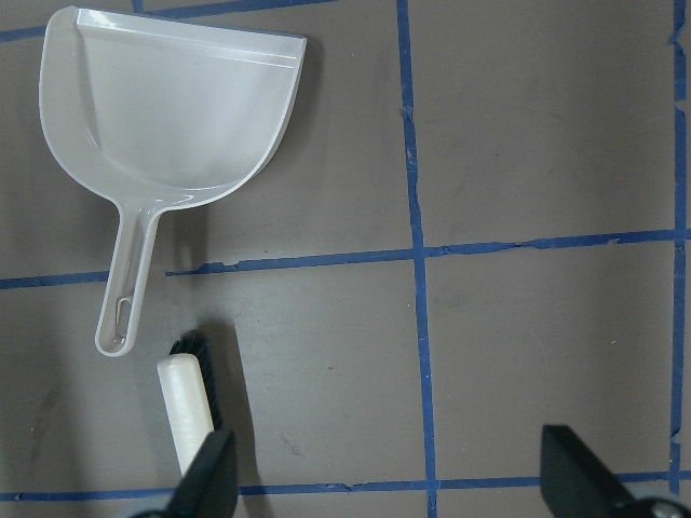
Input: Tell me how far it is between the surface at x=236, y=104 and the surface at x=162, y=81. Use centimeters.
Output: Around 7.4 cm.
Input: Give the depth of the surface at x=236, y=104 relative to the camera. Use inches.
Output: It's roughly 18.2 in from the lens.
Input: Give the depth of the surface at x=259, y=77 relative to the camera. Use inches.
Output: Its depth is about 18.0 in.
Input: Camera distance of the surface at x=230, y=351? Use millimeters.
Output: The camera is 500 mm from the surface at x=230, y=351.
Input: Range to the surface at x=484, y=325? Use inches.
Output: Roughly 18.7 in.
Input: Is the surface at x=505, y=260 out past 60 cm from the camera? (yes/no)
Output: No
